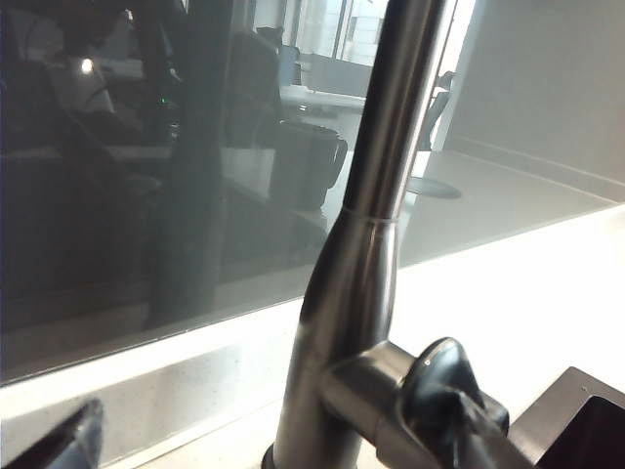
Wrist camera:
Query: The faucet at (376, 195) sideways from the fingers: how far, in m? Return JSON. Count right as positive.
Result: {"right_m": 0.030}
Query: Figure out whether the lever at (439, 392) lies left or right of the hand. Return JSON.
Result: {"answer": "right"}
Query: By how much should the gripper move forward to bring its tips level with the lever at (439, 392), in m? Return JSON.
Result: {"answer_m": 0.009}
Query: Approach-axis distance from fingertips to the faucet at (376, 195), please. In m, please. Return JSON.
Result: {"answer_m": 0.090}
